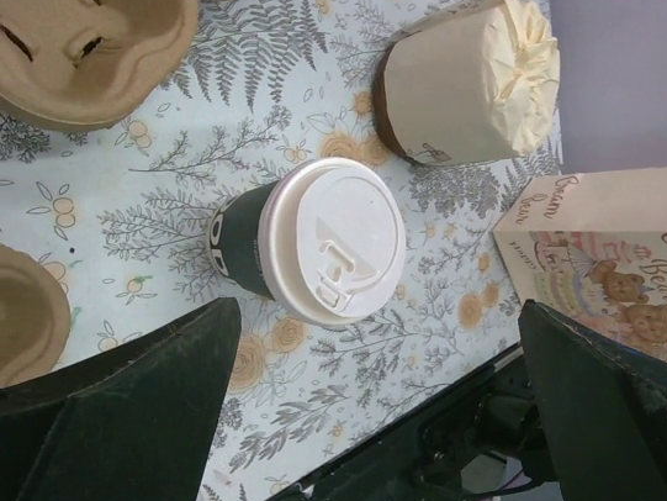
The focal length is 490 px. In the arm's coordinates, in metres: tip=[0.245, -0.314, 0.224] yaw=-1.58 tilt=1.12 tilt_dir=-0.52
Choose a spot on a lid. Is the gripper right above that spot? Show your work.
Lid: at (349, 221)
Where the gripper would land: (146, 287)
Error right in the picture: about 0.060 m
Error up in the picture: about 0.038 m
Picture right, in the arm's axes = (cos(yaw), sin(yaw)) = (cos(-1.58), sin(-1.58)) = (-0.009, -1.000)
Picture up, in the arm's axes = (-sin(yaw), cos(yaw)) = (1.000, -0.009)
Move = error right * picture right + error up * picture up = 0.060 * (-0.009, -1.000) + 0.038 * (1.000, -0.009) = (0.037, -0.060) m
New position = tip + move = (0.245, -0.314) + (0.037, -0.060) = (0.282, -0.374) m
Distance to move = sqrt(0.037^2 + (-0.060)^2) = 0.070 m
Lined up (within 0.02 m)? 0.070 >= 0.02, so no
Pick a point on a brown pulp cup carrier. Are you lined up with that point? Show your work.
Brown pulp cup carrier: at (96, 26)
Where the gripper would land: (146, 287)
Error right in the picture: about -0.038 m
Error up in the picture: about 0.137 m
Picture right, in the arm's axes = (cos(yaw), sin(yaw)) = (cos(-1.58), sin(-1.58)) = (-0.009, -1.000)
Picture up, in the arm's axes = (-sin(yaw), cos(yaw)) = (1.000, -0.009)
Move = error right * picture right + error up * picture up = -0.038 * (-0.009, -1.000) + 0.137 * (1.000, -0.009) = (0.137, 0.037) m
New position = tip + move = (0.245, -0.314) + (0.137, 0.037) = (0.382, -0.277) m
Distance to move = sqrt(0.137^2 + 0.037^2) = 0.142 m
Lined up (within 0.02 m)? 0.142 >= 0.02, so no
